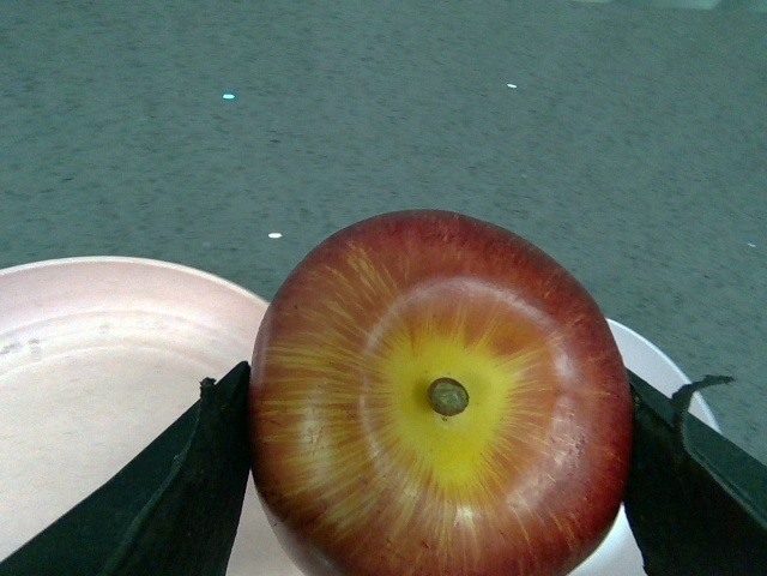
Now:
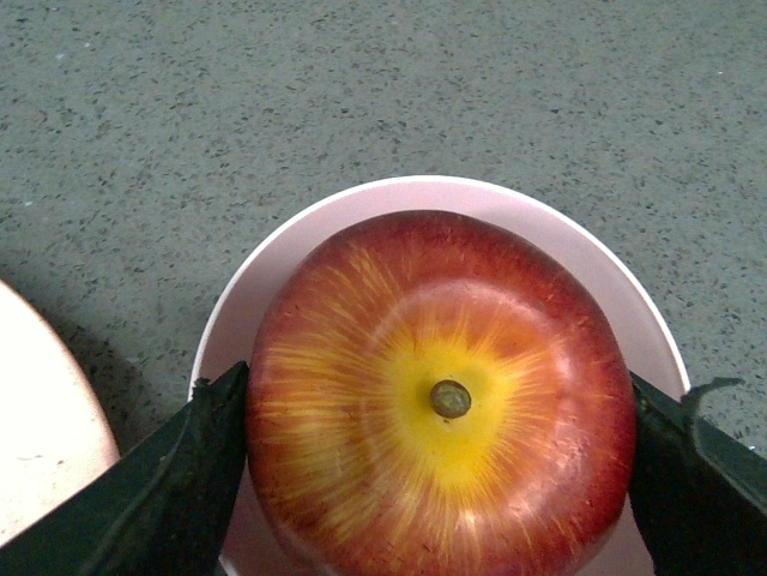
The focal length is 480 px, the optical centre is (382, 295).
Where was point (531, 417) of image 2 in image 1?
moved
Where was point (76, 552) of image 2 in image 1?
on the gripper
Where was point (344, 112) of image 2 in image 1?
hidden
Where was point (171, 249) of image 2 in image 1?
hidden
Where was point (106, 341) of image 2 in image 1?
hidden
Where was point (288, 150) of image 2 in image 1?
hidden
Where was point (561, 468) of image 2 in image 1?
moved
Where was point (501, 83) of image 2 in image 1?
[597, 233]
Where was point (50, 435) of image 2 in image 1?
hidden
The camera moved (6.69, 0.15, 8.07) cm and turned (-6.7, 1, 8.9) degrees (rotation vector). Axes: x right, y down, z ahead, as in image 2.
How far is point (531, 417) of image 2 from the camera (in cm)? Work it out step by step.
Same point in image 1: it moved, so can't triangulate
Depth ≈ 7.7 cm
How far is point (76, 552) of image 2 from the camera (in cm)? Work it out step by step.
Same point in image 1: it moves with the camera, so can't triangulate
Depth ≈ 5.5 cm
